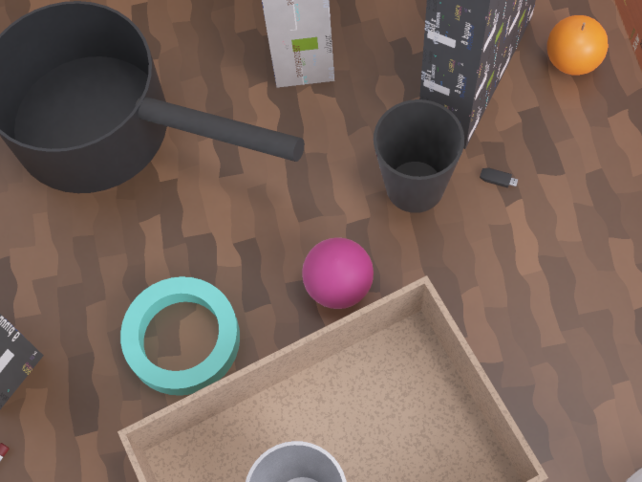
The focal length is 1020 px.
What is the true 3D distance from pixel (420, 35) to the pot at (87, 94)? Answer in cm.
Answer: 36 cm
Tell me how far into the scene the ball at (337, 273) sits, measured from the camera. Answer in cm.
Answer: 92 cm
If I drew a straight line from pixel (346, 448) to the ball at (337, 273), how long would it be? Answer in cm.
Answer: 16 cm
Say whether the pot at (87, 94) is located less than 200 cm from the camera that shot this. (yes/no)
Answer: Yes
